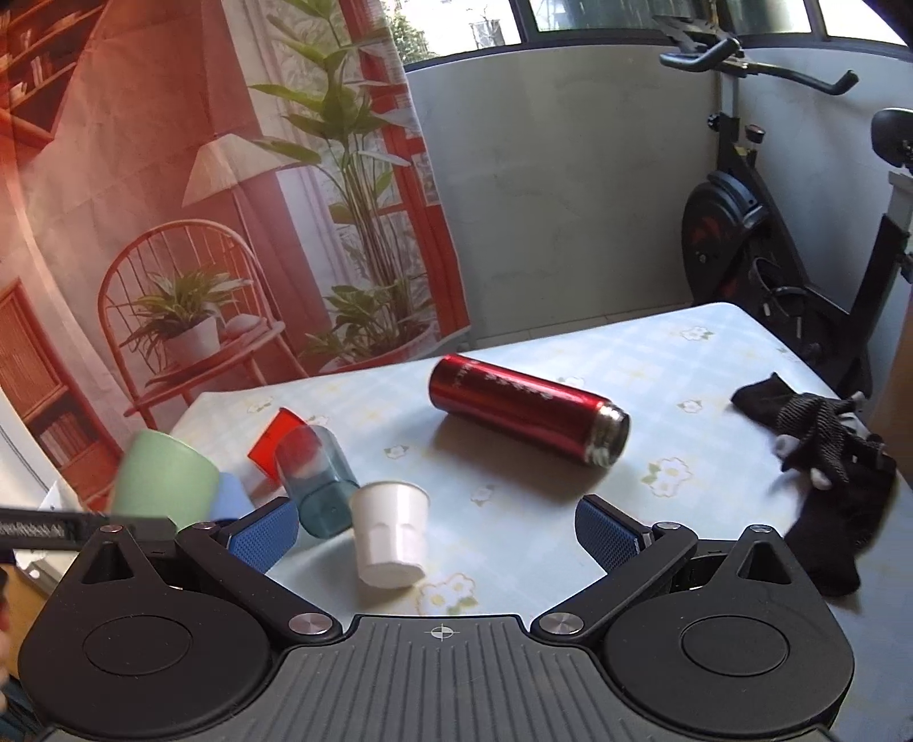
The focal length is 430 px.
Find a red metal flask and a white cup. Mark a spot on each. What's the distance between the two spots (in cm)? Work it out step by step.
Red metal flask: at (578, 423), depth ~ 32.7 cm
White cup: at (388, 511), depth ~ 29.9 cm
Gap across the image ~ 15.9 cm
Depth gap = 32.7 - 29.9 = 2.8 cm
Total distance = sqrt(gap across the image**2 + depth gap**2) = sqrt(15.9**2 + 2.8**2) = 16.1 cm
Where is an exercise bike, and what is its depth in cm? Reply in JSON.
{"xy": [740, 253], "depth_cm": 84.3}
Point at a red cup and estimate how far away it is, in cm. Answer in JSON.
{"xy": [286, 421], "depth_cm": 42.5}
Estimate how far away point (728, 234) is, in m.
0.88
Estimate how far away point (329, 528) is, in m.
0.35
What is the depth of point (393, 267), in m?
1.05
